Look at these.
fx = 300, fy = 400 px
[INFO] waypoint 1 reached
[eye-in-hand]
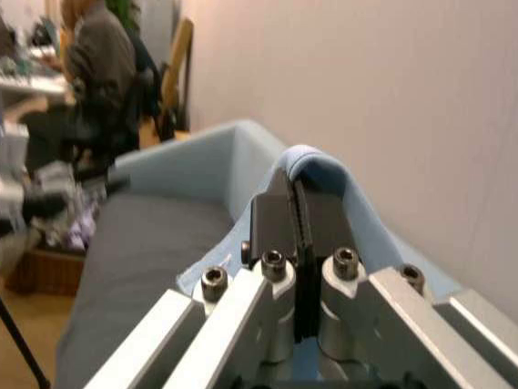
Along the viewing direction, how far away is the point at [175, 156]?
It's about 152 cm away.

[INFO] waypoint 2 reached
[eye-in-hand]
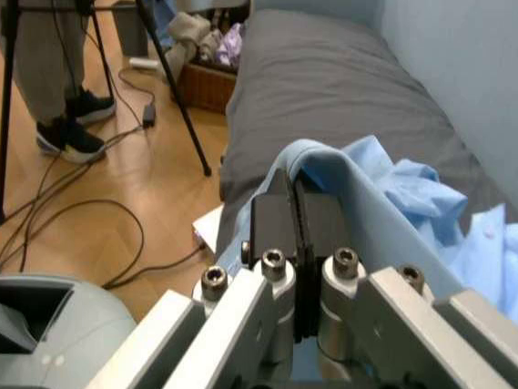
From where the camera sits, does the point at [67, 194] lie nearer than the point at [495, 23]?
No

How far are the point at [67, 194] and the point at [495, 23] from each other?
136 cm

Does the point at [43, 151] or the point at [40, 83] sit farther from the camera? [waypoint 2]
It's the point at [43, 151].

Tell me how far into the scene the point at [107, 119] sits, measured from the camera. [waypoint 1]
It's roughly 193 cm from the lens.

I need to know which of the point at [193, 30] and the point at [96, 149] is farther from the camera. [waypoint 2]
It's the point at [193, 30].

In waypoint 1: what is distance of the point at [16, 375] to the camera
The camera is 110 cm from the point at [16, 375].

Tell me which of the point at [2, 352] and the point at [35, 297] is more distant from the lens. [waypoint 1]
That's the point at [35, 297].

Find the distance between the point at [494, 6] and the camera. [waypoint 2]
Looks like 71 cm.

